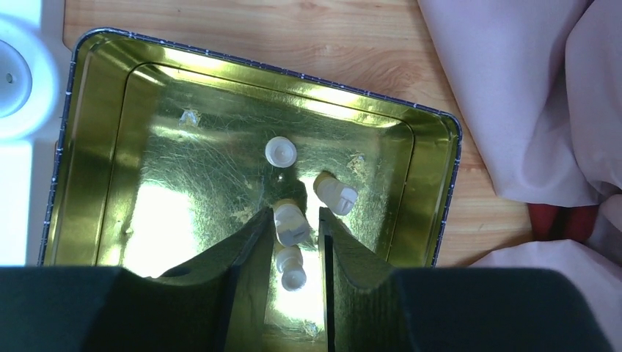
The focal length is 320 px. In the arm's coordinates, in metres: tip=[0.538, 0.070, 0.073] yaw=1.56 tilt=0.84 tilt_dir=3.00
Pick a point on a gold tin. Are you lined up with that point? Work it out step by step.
Gold tin: pixel (177, 108)
Going straight down, the gripper lands at: (289, 206)
Error right in the image ≈ -0.062 m
Error up in the image ≈ 0.055 m
Image right, in the arm's axes = (cos(yaw), sin(yaw)) = (cos(1.56), sin(1.56)) = (0.011, 1.000)
Image up, in the arm's axes = (-sin(yaw), cos(yaw)) = (-1.000, 0.011)
Move = error right * image right + error up * image up = -0.062 * (0.011, 1.000) + 0.055 * (-1.000, 0.011) = (-0.056, -0.061) m
Target = tip + move = (0.538, 0.070) + (-0.056, -0.061) = (0.482, 0.009) m
Distance to move = sqrt((-0.056)^2 + (-0.061)^2) = 0.083 m
Lined up (within 0.02 m)? 0.083 >= 0.02, so no
